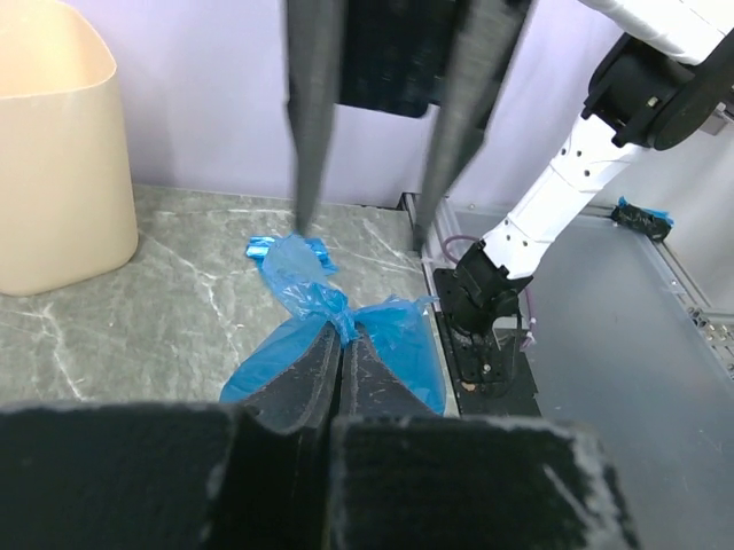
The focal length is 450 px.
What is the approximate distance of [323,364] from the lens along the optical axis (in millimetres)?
103

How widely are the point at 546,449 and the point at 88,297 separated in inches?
25.36

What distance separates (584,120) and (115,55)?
1.945ft

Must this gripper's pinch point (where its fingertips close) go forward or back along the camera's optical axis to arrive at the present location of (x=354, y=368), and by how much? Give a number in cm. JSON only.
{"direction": "back", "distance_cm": 4.8}

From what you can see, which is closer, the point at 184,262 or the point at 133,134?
the point at 184,262

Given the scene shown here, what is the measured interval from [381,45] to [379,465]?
0.172 m

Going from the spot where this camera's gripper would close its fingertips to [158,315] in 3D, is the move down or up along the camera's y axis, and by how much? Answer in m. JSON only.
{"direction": "down", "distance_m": 0.031}

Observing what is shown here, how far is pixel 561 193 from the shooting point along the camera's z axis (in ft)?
1.566

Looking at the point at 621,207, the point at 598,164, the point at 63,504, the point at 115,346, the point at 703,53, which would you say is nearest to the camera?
the point at 63,504

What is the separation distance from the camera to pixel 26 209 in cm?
45.6

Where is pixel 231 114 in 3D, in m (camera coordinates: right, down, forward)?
(-0.205, -0.251, 0.683)

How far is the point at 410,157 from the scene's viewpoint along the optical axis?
0.789m

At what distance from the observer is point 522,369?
25.27 inches

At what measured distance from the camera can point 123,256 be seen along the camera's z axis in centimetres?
59.2

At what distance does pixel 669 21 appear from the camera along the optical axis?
0.320 m

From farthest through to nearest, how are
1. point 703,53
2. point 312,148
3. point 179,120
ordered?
point 179,120 → point 703,53 → point 312,148

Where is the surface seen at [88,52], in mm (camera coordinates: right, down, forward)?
(-305, -249, 489)

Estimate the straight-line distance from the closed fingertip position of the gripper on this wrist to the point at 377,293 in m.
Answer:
0.529

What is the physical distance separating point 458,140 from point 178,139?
0.674 m

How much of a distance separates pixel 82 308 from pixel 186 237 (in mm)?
172

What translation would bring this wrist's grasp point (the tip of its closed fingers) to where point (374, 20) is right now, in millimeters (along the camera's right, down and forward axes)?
(9, -112, 14)

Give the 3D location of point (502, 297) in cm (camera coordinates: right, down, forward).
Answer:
(17.4, 2.5, 56.8)

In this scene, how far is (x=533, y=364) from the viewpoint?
655mm

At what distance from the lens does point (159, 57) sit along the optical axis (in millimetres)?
607

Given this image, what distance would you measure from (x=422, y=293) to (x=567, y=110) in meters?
0.407

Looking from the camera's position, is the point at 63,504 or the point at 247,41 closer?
the point at 63,504

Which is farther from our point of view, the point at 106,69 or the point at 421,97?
the point at 106,69
